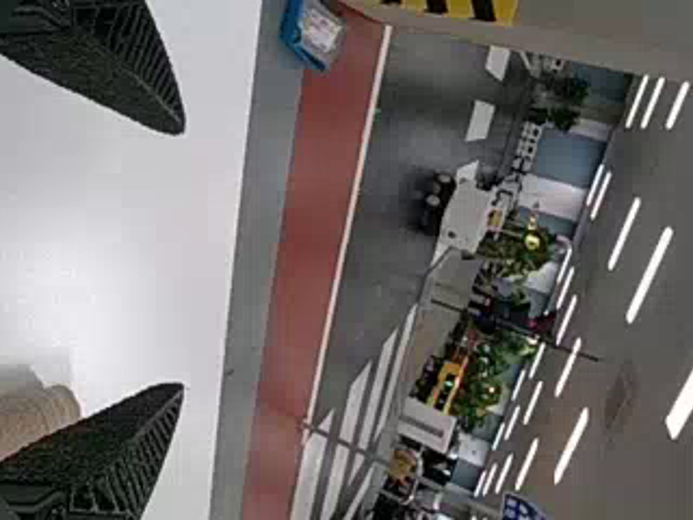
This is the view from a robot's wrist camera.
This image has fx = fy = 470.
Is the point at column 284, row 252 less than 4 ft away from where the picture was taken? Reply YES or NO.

NO

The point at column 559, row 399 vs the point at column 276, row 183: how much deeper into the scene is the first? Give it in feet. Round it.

around 20 ft

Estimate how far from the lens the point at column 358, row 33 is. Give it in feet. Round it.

around 8 ft

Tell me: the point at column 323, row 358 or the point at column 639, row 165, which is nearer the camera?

the point at column 323, row 358

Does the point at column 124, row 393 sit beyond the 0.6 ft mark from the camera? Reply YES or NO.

YES

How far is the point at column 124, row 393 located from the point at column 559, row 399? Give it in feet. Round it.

around 31 ft

